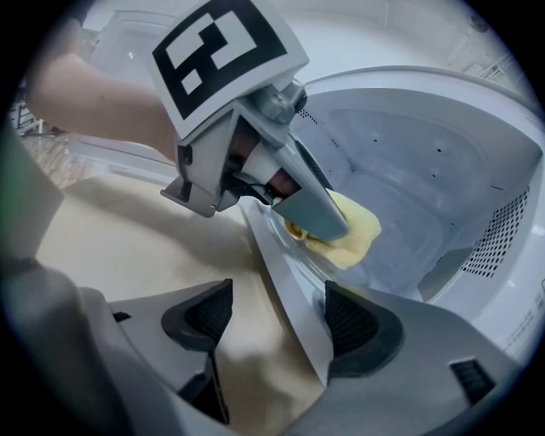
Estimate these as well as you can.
The spot at pixel column 311, row 323 has a depth from the camera of 82 mm.
The direct distance between the spot at pixel column 251, row 201 and the spot at pixel column 241, row 312 works out to 156 mm.
In camera coordinates, the spot at pixel column 301, row 129 has a depth of 212 mm.
